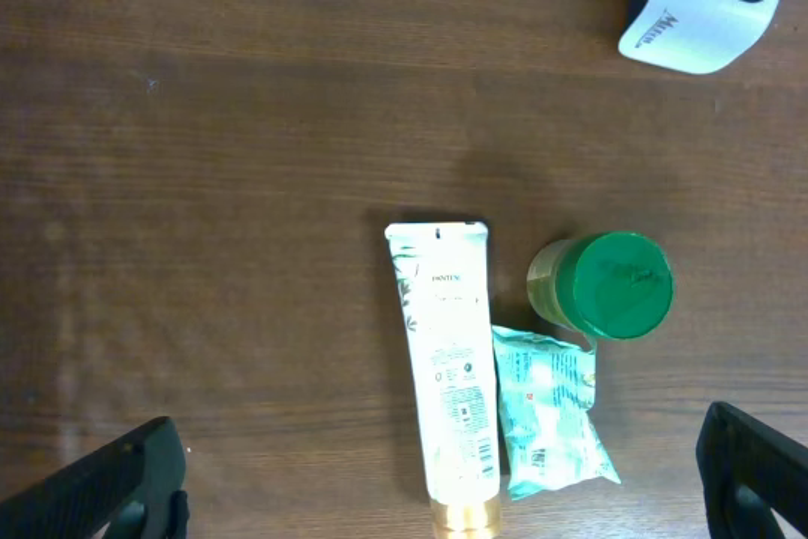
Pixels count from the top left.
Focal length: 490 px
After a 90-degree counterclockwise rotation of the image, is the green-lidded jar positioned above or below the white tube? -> above
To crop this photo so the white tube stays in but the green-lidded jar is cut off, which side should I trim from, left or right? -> right
